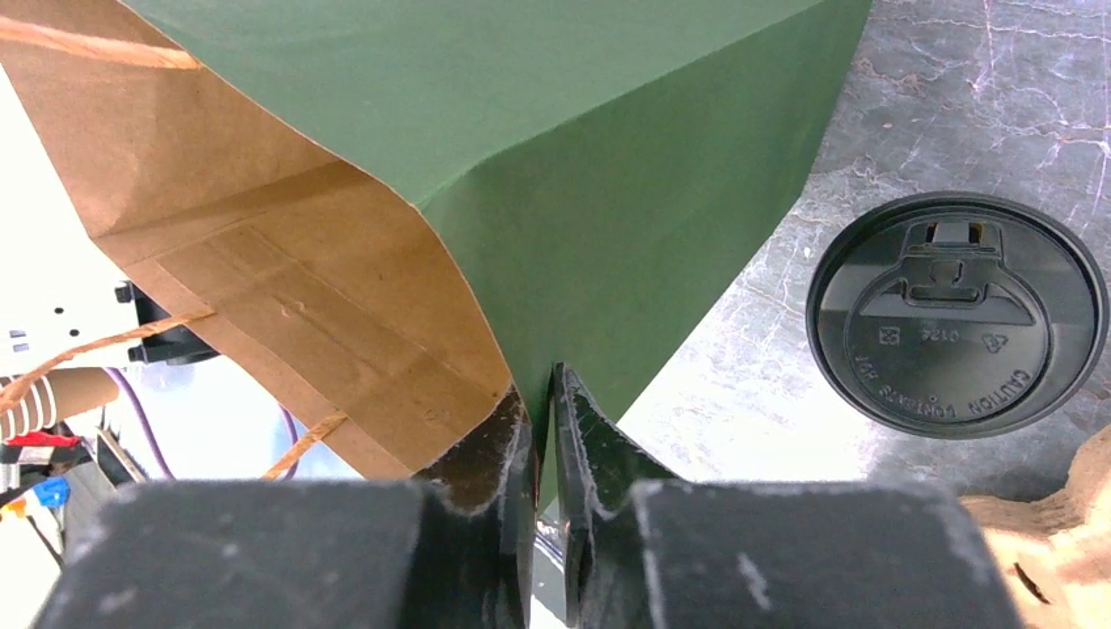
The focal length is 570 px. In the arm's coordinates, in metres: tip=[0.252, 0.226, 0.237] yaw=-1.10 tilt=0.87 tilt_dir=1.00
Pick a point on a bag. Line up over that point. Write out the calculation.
Bag: at (519, 197)
Spot straight below the gripper: (746, 290)
Error right in the image ≈ 0.017 m (measured parallel to the ground, though from here the point appears left of the landing spot)
Error up in the image ≈ 0.045 m
Image right, in the arm's axes = (cos(yaw), sin(yaw)) = (cos(-1.10), sin(-1.10)) = (0.454, -0.891)
Image up, in the arm's axes = (-sin(yaw), cos(yaw)) = (0.891, 0.454)
Move = error right × image right + error up × image up = 0.017 × (0.454, -0.891) + 0.045 × (0.891, 0.454) = (0.048, 0.005) m
Target = tip + move = (0.252, 0.226) + (0.048, 0.005) = (0.300, 0.231) m
Distance to move = √(0.048² + 0.005²) = 0.048 m
Already lined up (within 0.02 m)? 0.048 ≥ 0.02, so no
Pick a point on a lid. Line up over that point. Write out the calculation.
Lid: at (958, 295)
Spot straight below the gripper: (746, 290)
Error right in the image ≈ 0.097 m
Error up in the image ≈ 0.016 m
Image right, in the arm's axes = (cos(yaw), sin(yaw)) = (cos(-1.10), sin(-1.10)) = (0.454, -0.891)
Image up, in the arm's axes = (-sin(yaw), cos(yaw)) = (0.891, 0.454)
Move = error right × image right + error up × image up = 0.097 × (0.454, -0.891) + 0.016 × (0.891, 0.454) = (0.058, -0.079) m
Target = tip + move = (0.252, 0.226) + (0.058, -0.079) = (0.310, 0.147) m
Distance to move = √(0.058² + (-0.079)²) = 0.098 m
Already lined up (within 0.02 m)? 0.098 ≥ 0.02, so no
